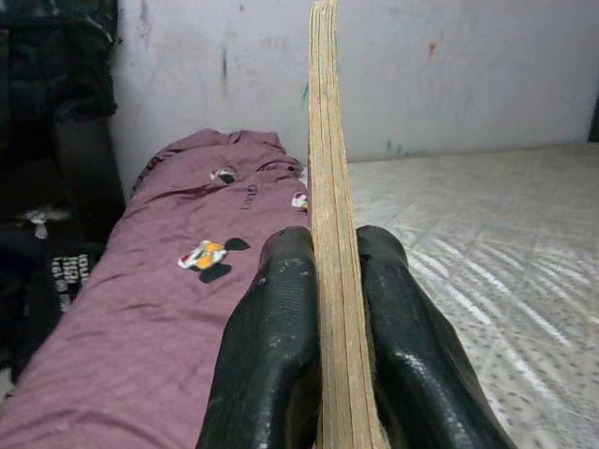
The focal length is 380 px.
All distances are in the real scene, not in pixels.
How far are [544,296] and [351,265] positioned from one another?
59.8 centimetres

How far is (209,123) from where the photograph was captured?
1256mm

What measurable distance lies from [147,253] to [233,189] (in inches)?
12.93

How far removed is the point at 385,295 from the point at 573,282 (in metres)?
0.659

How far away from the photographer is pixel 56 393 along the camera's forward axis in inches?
16.01

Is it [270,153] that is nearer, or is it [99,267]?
[99,267]

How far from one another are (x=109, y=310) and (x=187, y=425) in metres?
0.272

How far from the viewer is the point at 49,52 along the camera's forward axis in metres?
0.823

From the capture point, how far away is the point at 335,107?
0.111 m

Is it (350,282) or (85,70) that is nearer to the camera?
(350,282)

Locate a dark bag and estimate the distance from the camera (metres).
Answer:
[64, 77], 0.843 metres

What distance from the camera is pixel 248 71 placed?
1.228 metres

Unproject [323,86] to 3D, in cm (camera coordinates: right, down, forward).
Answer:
(0.6, -4.2, 11.5)

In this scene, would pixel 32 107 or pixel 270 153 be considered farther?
pixel 270 153

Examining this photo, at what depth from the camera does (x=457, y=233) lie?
76.7cm

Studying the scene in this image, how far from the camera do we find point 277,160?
115.4 centimetres

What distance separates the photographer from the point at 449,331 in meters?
0.067

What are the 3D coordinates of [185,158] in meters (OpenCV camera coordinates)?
(-0.342, -0.193, 1.115)
